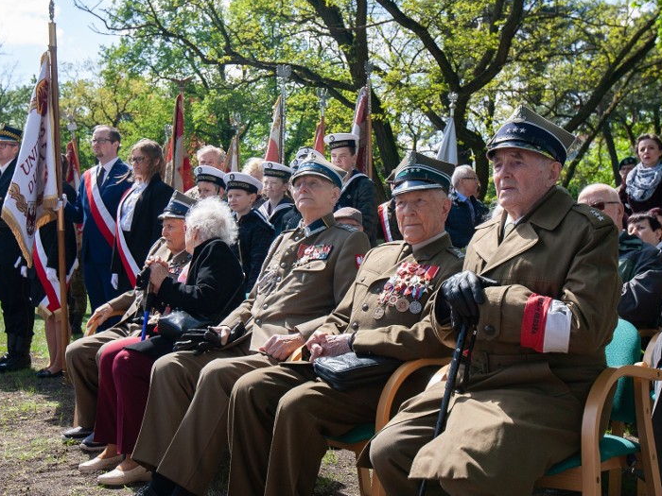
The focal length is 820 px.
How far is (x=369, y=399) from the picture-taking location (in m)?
3.49

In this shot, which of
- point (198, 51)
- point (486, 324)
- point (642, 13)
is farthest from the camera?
point (642, 13)

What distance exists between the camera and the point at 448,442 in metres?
2.71

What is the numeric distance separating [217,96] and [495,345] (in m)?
26.2

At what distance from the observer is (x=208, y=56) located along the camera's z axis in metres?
16.6

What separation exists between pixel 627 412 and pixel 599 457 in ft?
2.73

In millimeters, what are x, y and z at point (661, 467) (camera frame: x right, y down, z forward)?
(1430, 949, 3543)

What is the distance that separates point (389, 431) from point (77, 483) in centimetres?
227

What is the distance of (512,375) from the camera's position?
2.90 metres

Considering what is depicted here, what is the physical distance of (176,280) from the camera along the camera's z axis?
16.2ft

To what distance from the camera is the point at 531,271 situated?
296 cm

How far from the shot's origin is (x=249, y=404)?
3.57 m

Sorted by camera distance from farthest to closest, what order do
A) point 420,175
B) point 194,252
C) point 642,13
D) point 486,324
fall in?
1. point 642,13
2. point 194,252
3. point 420,175
4. point 486,324

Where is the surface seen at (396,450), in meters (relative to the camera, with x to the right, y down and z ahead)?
(0.23, 0.72, 2.90)

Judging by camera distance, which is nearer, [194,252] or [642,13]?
[194,252]

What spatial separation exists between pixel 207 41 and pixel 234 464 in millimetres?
18984

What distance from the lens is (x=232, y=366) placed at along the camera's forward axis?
389 centimetres

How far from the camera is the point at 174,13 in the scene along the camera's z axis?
18.1 metres

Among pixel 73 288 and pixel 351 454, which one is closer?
pixel 351 454

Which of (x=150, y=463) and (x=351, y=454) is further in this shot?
(x=351, y=454)

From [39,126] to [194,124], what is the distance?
77.4 feet

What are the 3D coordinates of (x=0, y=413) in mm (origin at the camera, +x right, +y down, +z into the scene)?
(-2458, 1231, 6104)

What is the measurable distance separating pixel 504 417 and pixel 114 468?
2.79 meters
